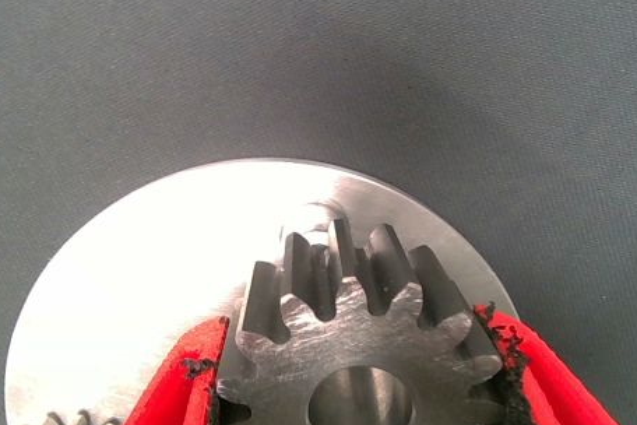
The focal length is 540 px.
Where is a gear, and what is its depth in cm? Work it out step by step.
Location: (362, 389)
Opposite edges: (236, 341), (501, 412)
Span in the image = √((501 − 236)² + (412 − 341)²) = 274 px
Physical span ≈ 3.9 cm
Depth = focal length × physical span ÷ span in the image = 540 × 3.9 ÷ 274 = 7.7 cm
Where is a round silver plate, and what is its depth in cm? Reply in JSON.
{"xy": [161, 263], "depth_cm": 12.9}
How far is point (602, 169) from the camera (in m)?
0.14
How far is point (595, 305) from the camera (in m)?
0.14
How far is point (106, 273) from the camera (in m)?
0.13
